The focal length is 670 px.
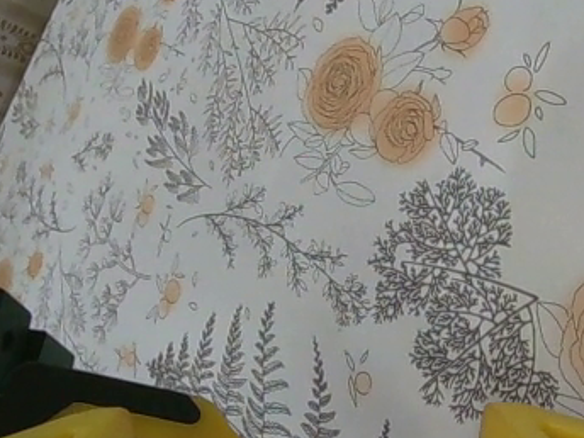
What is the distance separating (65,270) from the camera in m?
0.41

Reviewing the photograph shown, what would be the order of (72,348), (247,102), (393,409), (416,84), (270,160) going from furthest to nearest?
(72,348), (247,102), (270,160), (416,84), (393,409)

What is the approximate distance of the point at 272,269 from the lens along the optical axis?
0.27 meters

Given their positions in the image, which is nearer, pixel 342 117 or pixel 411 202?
pixel 411 202

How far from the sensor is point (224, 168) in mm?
311

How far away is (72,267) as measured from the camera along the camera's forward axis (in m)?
0.41

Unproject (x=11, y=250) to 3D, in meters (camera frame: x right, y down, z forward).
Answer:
(-0.203, 0.022, 0.481)

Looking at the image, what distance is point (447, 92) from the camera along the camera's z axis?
0.743ft

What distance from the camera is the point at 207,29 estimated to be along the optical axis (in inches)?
13.84

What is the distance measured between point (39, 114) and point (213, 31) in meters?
0.21

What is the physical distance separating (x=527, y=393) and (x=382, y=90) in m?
0.12

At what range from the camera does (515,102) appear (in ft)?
0.68

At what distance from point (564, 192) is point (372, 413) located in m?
0.09

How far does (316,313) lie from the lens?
24.9 centimetres

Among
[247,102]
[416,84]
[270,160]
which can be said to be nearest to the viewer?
[416,84]

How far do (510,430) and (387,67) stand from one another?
0.613 feet

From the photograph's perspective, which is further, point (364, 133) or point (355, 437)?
point (364, 133)

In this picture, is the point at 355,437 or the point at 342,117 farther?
the point at 342,117

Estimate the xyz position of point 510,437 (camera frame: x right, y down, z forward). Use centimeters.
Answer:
(2.7, 2.7, 8.3)

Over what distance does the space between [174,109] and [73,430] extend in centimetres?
28.9

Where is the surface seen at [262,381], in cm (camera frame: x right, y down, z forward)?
(-1.1, 6.3, 26.3)

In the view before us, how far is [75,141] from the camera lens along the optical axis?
0.44m

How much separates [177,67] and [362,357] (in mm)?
210
